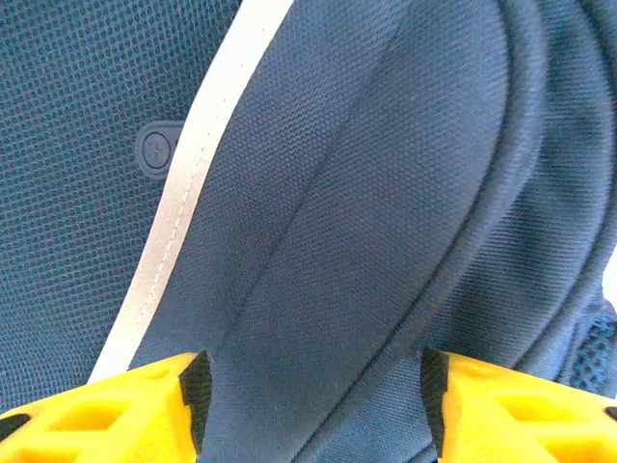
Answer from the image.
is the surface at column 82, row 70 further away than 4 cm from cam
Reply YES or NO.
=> YES
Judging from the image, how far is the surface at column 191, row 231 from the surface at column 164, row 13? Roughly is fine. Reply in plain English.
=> The vector from the surface at column 191, row 231 to the surface at column 164, row 13 has a length of 5 cm.
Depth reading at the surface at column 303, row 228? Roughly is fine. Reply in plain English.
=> The surface at column 303, row 228 lies at roughly 9 cm from the camera.
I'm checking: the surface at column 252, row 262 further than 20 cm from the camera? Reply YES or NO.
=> NO
